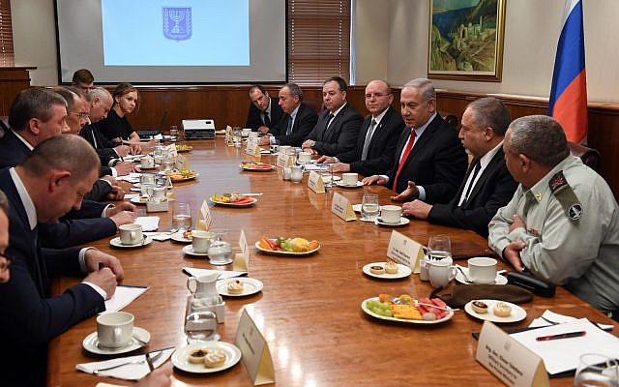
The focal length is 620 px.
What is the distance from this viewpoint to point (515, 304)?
188 cm

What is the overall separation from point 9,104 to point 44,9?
197cm

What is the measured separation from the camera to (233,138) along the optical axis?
6277 millimetres

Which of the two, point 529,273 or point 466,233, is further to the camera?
point 466,233

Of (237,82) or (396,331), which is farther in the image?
(237,82)

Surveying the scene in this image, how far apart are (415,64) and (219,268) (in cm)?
653

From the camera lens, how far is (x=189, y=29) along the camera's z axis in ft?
28.0

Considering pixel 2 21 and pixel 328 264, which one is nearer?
pixel 328 264

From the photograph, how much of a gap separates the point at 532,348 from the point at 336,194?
1655mm

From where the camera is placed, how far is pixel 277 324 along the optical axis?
175 cm

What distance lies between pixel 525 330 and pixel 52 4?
809 cm

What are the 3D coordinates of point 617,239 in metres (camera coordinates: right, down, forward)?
(1.16, 0.17, 2.35)

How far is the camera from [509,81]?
5.91 meters

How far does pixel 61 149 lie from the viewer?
193cm

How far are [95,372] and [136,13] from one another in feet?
25.1

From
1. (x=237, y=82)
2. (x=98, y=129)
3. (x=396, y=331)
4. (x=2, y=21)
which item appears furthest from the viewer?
(x=237, y=82)

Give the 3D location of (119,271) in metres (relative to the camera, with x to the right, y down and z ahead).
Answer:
(-0.65, 0.27, 2.13)

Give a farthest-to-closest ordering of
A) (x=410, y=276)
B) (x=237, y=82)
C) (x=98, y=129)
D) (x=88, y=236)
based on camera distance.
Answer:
(x=237, y=82)
(x=98, y=129)
(x=88, y=236)
(x=410, y=276)

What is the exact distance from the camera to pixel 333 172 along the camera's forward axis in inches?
178

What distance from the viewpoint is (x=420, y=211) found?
3.00 meters

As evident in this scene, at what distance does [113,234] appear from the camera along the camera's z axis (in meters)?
2.73

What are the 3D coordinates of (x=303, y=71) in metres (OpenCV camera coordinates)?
(-0.09, -1.77, 8.99)

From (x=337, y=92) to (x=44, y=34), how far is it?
428cm
